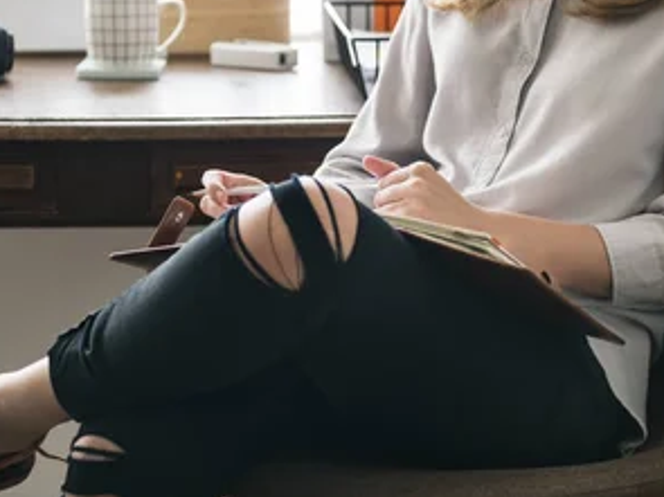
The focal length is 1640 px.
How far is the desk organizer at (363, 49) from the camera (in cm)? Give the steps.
Endpoints: (363, 0), (363, 98)
Physical size ~ 13.0 cm
Size in the image = 98 - 0 = 98 px
Distance = focal length * physical size / size in the image = 1640 * 13.0 / 98 = 217.6 cm
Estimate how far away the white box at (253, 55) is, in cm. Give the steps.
Endpoints: (209, 53), (297, 58)
Physical size ~ 11.8 cm
Size in the image = sqrt((297 - 209)**2 + (58 - 53)**2) = 88 px
Distance = focal length * physical size / size in the image = 1640 * 11.8 / 88 = 219.9 cm
